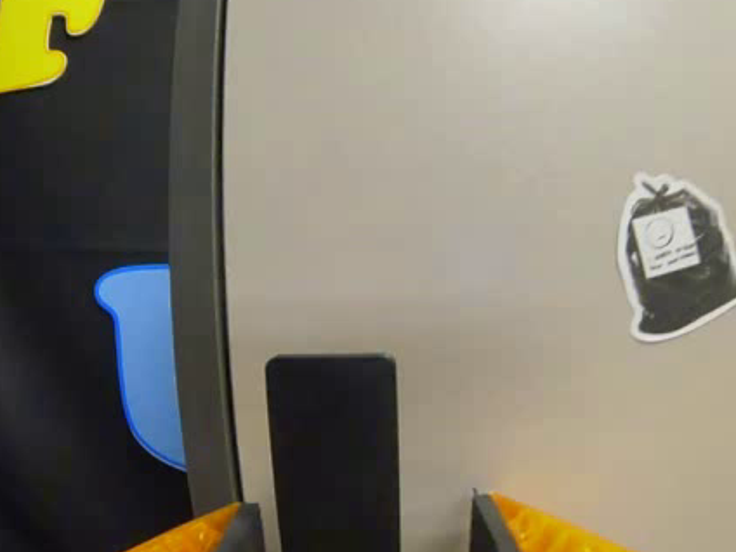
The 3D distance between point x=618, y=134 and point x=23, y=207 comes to 726 mm.
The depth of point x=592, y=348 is 158 mm.
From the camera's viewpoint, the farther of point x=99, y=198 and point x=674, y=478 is point x=99, y=198.
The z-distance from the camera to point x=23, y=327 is 637 mm.
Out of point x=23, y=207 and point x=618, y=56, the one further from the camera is point x=23, y=207.
